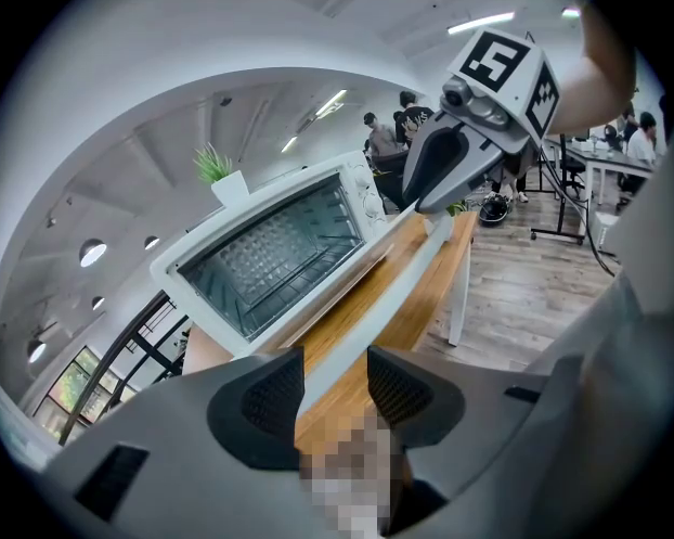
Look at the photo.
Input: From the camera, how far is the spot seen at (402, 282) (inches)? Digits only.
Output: 5.0
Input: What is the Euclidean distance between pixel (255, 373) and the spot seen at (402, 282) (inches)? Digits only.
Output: 4.6
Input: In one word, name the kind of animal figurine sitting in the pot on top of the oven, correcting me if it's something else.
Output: Plant
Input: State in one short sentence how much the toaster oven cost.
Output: The photo doesn't show what the oven cost, so I can't tell.
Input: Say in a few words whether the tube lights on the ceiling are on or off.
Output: They are on
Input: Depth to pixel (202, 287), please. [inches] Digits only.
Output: 8.4
